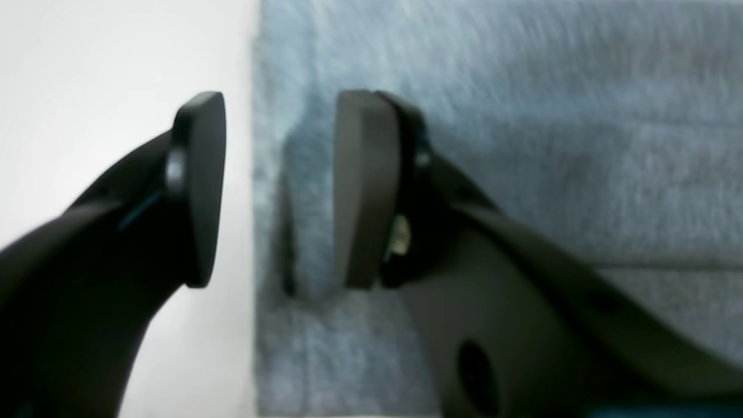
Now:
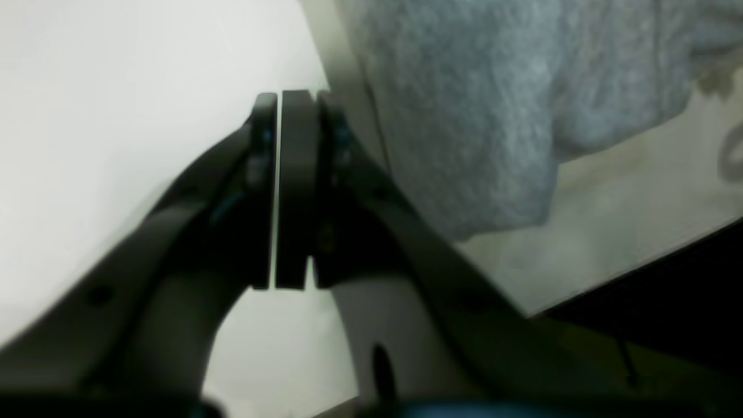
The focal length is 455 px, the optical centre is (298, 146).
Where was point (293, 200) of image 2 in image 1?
moved
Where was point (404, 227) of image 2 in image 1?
on the gripper
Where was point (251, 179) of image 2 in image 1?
on the gripper
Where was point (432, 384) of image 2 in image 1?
on the gripper
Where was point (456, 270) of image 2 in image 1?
on the gripper
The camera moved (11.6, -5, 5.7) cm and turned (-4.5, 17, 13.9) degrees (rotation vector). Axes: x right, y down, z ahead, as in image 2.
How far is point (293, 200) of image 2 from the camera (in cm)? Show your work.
Match in image 1: it moved, so can't triangulate
Depth by eye ≈ 9.5 cm
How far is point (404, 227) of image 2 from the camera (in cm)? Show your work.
Match in image 1: it moves with the camera, so can't triangulate
Depth by eye ≈ 7.8 cm
